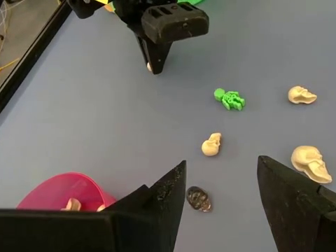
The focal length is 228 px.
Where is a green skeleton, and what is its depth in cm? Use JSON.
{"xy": [230, 99], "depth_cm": 23.3}
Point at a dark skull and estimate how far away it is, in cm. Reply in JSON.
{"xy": [199, 199], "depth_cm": 19.2}
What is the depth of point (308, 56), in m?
0.24
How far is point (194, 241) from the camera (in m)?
0.19
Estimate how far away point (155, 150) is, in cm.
24.6
